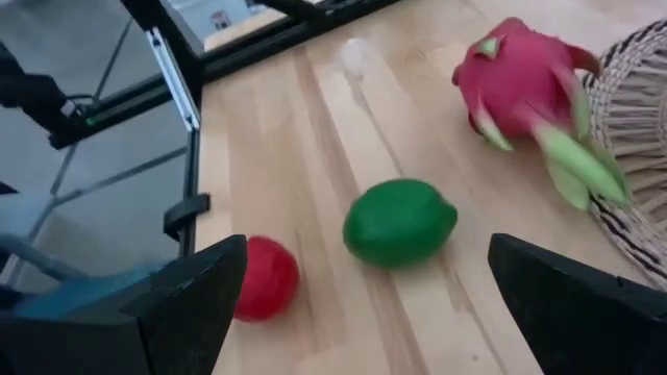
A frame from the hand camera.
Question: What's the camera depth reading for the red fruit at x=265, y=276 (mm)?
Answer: 248 mm.

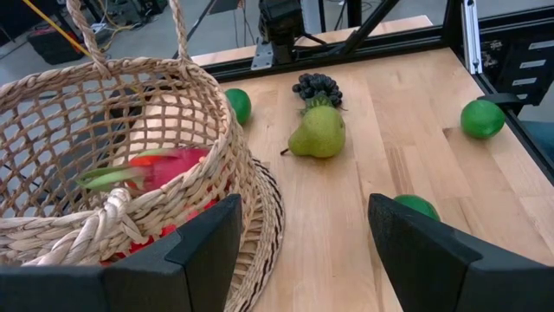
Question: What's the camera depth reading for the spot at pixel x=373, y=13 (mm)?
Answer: 574 mm.

